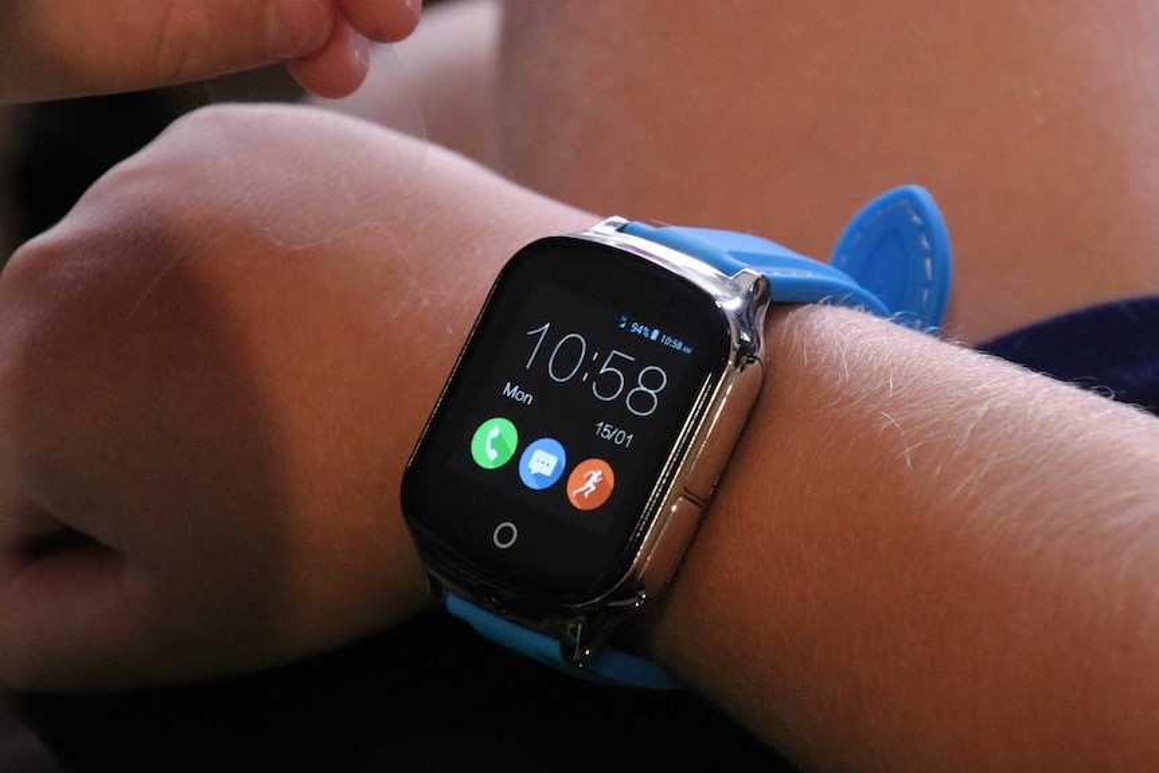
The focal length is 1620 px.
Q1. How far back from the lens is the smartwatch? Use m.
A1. The depth is 0.191 m.

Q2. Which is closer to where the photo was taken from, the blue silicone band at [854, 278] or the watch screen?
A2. The nearer one is the watch screen.

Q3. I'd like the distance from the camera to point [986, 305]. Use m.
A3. The camera is 0.232 m from point [986, 305].

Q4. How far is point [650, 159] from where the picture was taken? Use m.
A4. Roughly 0.252 m from the viewpoint.

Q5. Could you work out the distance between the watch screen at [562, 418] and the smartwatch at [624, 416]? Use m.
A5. Approximately 0.008 m.

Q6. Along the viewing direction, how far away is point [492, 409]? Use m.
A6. Estimated at 0.197 m.

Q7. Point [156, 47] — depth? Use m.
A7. Approximately 0.188 m.

